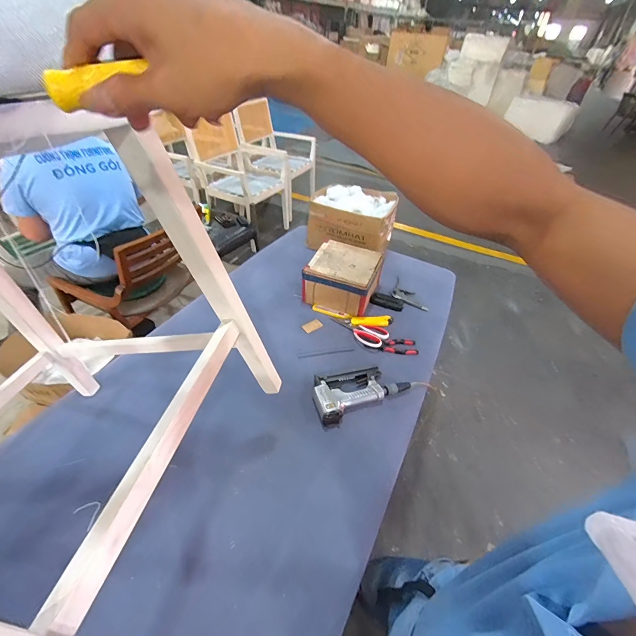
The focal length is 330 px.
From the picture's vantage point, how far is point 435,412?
172.7 centimetres

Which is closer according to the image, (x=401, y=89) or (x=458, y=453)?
(x=401, y=89)

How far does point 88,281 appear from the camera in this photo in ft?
5.04

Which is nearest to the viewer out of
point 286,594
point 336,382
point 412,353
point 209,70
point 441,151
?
point 209,70

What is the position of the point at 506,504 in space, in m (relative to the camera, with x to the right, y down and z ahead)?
(0.834, 0.822, 1.452)

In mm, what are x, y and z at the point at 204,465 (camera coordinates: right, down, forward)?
(-242, 313, 700)

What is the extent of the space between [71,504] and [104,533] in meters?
0.45

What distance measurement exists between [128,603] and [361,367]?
25.67 inches

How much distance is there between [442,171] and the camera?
0.24m

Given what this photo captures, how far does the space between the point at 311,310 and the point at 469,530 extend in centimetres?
115.2

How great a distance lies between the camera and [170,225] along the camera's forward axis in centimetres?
45.3

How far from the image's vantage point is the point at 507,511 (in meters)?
1.44

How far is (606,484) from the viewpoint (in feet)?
4.85

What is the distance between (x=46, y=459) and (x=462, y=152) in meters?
0.93

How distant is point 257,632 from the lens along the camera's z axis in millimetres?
518

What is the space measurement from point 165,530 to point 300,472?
0.891 feet

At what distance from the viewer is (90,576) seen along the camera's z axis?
29.8 centimetres

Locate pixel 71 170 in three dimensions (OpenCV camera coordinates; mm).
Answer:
(-972, -582, 1301)

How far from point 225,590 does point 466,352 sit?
6.596ft

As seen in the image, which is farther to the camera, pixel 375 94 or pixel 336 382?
pixel 336 382

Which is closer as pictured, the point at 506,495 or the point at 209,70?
the point at 209,70

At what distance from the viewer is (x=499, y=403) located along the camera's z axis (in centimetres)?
183.0

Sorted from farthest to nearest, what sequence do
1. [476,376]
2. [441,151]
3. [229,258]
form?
[229,258] → [476,376] → [441,151]
